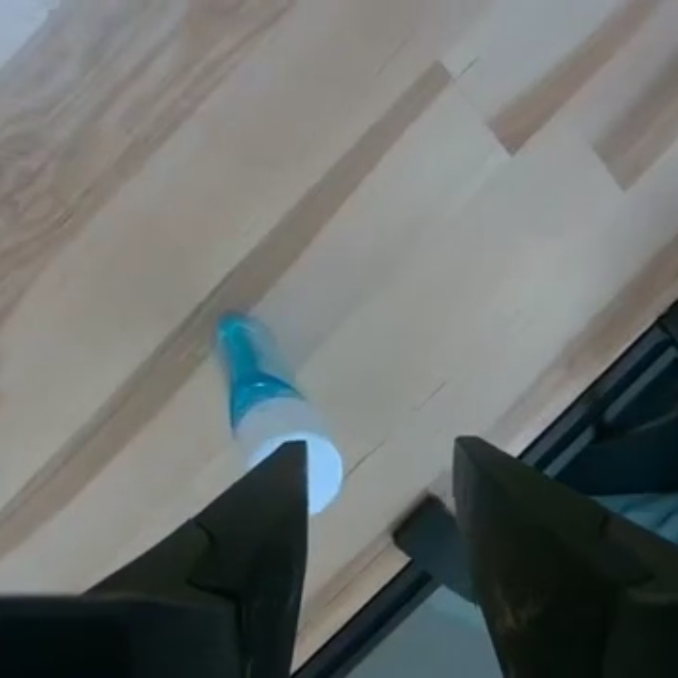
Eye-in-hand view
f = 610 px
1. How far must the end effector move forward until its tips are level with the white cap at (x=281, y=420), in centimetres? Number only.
3.0
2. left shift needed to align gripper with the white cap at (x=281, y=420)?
Yes
